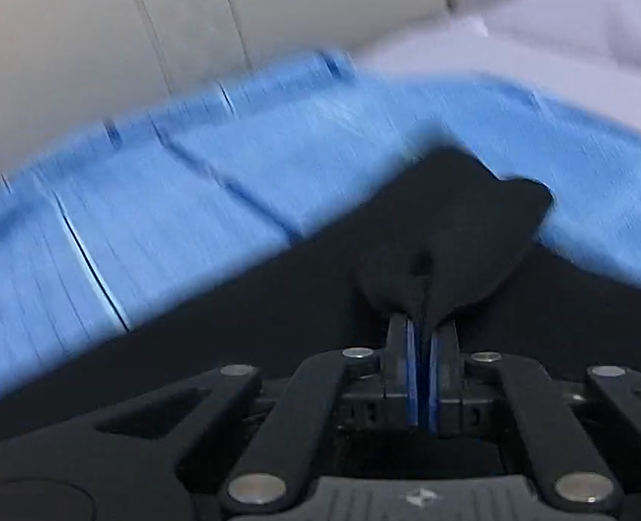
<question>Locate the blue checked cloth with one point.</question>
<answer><205, 202></answer>
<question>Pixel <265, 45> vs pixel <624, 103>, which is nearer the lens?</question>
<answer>Pixel <624, 103>.</answer>
